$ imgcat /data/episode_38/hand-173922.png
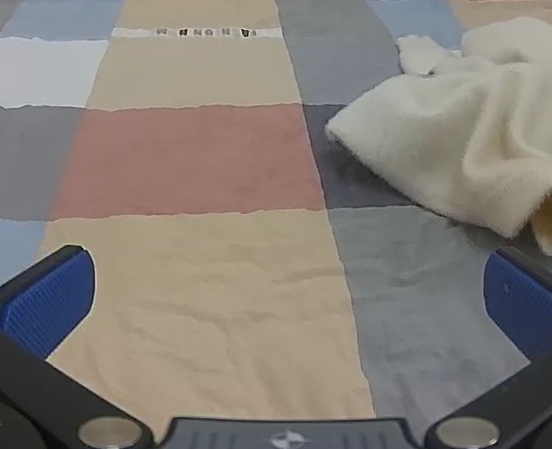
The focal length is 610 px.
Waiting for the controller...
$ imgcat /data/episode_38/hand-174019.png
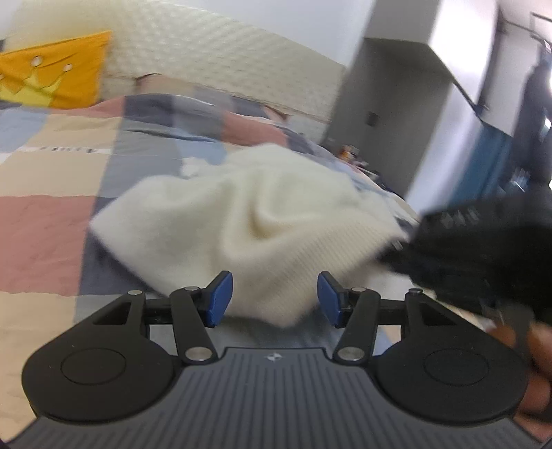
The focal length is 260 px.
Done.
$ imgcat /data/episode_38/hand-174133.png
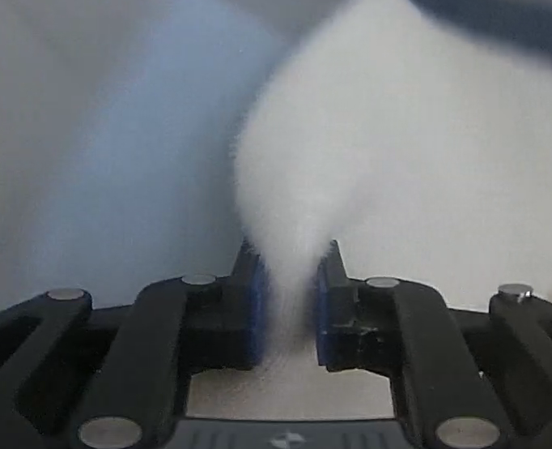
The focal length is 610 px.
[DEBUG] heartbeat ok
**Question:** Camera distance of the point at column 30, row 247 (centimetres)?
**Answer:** ~21.1 cm

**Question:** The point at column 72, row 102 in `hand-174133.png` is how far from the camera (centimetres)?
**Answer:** ~23.3 cm

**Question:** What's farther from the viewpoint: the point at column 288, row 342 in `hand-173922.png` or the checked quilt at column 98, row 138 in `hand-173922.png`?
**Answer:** the checked quilt at column 98, row 138 in `hand-173922.png`

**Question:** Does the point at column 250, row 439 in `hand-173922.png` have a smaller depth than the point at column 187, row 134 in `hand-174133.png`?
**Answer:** yes

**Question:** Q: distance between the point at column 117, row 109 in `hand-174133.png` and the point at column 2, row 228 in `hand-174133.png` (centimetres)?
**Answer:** ~6.7 cm

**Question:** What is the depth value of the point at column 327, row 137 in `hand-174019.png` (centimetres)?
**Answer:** ~138.8 cm

